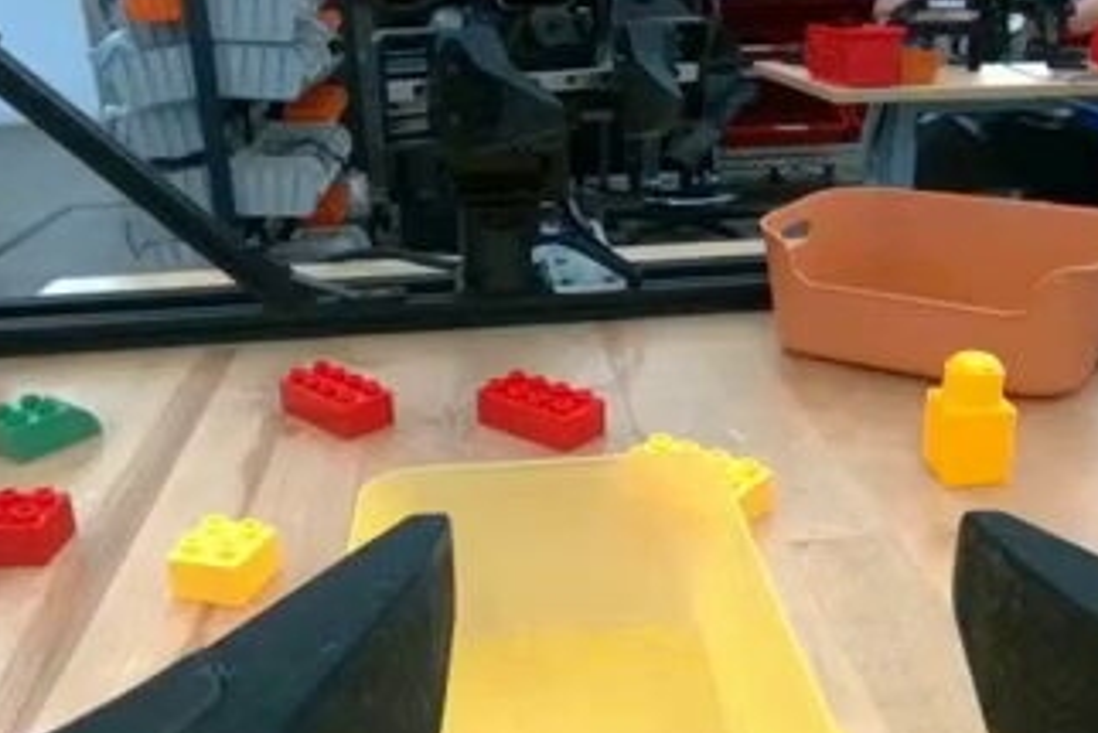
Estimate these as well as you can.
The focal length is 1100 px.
The camera depth at the yellow block at column 223, row 560 is 42.1 cm.
The true width of the yellow block at column 223, row 560 is 3.9 cm.
